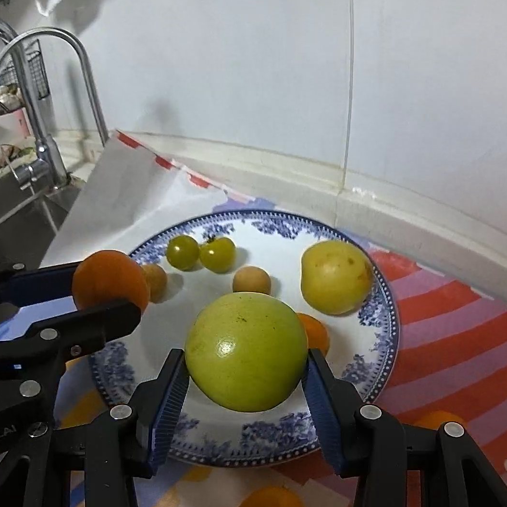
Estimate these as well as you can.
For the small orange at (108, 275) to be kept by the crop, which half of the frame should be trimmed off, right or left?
Right.
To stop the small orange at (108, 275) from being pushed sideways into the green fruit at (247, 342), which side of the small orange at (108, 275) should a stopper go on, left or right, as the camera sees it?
Right.
